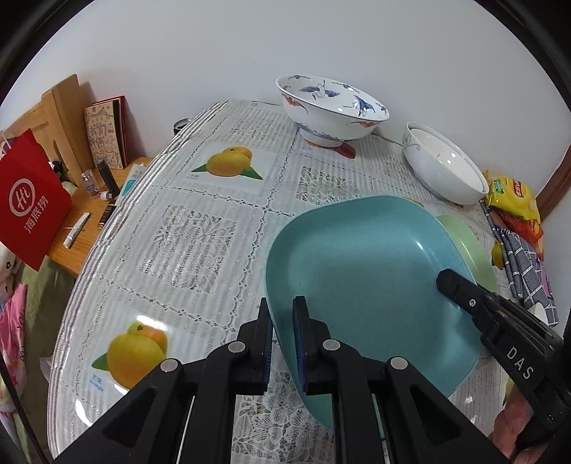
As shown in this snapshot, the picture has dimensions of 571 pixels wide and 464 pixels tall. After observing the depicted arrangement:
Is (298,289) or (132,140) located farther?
(132,140)

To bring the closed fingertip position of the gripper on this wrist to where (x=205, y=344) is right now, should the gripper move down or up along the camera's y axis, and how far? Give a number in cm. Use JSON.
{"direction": "down", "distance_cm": 3.8}

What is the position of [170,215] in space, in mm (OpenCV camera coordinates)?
(-116, -34, 204)

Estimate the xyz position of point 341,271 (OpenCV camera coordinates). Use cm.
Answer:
(4.0, 1.5, 14.4)

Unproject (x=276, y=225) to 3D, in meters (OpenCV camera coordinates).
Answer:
(-0.005, -0.023, 0.215)

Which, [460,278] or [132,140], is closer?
[460,278]

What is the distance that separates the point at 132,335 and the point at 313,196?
0.751 ft

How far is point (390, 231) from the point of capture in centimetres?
15.4

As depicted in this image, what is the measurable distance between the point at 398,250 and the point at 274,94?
387 millimetres

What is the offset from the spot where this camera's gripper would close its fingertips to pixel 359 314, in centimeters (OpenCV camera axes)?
(5.1, 0.8, 0.2)

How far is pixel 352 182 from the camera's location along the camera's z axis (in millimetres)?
272

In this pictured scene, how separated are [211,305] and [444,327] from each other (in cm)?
18.0

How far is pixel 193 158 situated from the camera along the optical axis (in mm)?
255

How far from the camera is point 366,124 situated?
9.34 inches

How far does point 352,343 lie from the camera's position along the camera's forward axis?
0.124 meters

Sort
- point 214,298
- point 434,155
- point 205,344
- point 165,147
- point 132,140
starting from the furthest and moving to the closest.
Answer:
1. point 132,140
2. point 434,155
3. point 165,147
4. point 214,298
5. point 205,344

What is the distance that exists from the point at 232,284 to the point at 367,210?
0.122 metres

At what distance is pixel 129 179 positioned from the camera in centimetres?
38.7

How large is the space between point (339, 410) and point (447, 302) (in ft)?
0.436

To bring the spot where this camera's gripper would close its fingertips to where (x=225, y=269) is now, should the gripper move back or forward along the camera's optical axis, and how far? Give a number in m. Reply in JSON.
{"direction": "forward", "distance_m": 0.054}

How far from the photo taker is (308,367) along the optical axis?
0.231 ft

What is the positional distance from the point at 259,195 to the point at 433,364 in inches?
8.84

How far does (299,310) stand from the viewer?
10.2 centimetres

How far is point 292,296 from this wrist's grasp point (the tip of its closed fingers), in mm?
9

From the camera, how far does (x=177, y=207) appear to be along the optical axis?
21.0 centimetres

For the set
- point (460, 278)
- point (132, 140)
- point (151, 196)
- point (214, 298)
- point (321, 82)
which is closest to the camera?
point (460, 278)

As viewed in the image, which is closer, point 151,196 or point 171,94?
point 151,196
